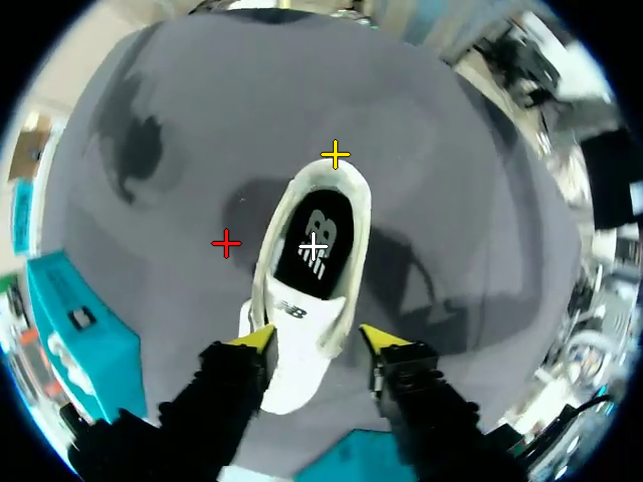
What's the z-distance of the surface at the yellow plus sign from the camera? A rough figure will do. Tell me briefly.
0.23 m, roughly.
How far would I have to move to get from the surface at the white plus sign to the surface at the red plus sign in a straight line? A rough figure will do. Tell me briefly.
About 0.11 m.
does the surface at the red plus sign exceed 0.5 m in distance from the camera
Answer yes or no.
no
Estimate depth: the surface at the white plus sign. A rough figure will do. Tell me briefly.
0.19 m, roughly.
